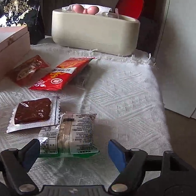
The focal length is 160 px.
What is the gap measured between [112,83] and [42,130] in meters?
0.166

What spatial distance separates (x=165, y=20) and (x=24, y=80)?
2.828 feet

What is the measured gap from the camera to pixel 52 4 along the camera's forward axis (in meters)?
0.565

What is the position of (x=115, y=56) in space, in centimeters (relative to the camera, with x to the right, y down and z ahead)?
(4.6, -10.4, 38.7)

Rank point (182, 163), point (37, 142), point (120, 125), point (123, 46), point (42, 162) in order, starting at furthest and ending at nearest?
point (123, 46) → point (120, 125) → point (42, 162) → point (37, 142) → point (182, 163)

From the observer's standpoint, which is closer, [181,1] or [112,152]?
[112,152]

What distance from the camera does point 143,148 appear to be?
189 mm

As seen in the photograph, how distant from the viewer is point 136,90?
287 millimetres

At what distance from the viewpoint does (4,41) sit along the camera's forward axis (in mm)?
246

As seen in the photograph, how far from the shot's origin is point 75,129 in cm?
16.7

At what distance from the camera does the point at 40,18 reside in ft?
1.275

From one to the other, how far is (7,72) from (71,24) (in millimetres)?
201

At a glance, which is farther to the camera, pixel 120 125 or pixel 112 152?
pixel 120 125

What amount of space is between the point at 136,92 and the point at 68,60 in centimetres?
15.2

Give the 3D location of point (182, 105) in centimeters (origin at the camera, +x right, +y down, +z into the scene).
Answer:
(63.5, 4.5, 104.3)

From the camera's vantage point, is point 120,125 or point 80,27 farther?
point 80,27

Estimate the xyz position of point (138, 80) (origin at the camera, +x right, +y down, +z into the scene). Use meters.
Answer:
(0.084, -0.036, 0.317)

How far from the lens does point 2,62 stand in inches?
9.86

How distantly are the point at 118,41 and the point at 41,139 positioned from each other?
310mm

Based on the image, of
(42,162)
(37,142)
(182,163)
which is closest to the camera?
(182,163)

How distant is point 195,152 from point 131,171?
3.546 ft

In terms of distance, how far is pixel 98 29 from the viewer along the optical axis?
1.192ft

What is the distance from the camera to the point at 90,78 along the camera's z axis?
0.971 feet
